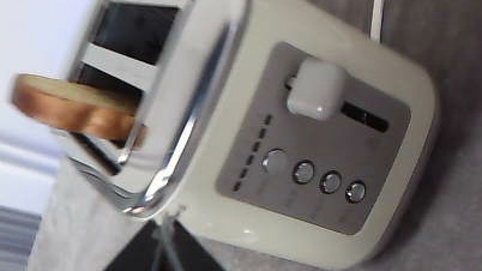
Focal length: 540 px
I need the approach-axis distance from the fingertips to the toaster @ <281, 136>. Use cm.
About 14.1 cm, forward only.
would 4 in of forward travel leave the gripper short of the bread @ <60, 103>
yes
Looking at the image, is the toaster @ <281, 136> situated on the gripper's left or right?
That's right.
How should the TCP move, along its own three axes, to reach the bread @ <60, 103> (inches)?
It's 2.6 in left, 1.2 in down and 7.2 in forward.
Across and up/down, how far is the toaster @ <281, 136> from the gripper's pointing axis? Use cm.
Shift 5.6 cm right and 3.3 cm down.
